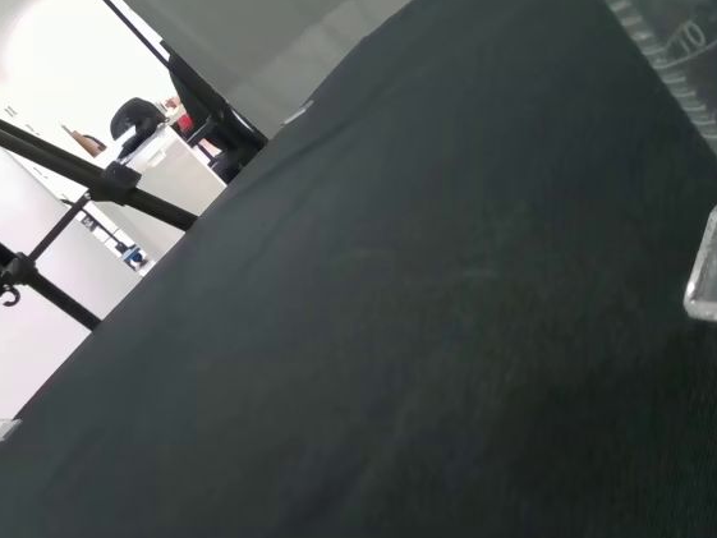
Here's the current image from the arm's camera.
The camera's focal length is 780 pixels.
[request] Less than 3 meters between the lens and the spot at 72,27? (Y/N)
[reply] N
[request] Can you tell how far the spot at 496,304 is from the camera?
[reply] It's roughly 0.21 meters from the lens.
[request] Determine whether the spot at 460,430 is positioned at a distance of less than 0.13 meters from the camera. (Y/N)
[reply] N
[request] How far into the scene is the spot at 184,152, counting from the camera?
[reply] Maybe 2.80 meters.
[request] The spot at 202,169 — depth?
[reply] It's 2.84 meters away.
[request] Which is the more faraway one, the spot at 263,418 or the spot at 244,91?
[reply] The spot at 244,91 is farther.
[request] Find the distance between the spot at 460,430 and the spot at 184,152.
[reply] About 2.74 meters apart.
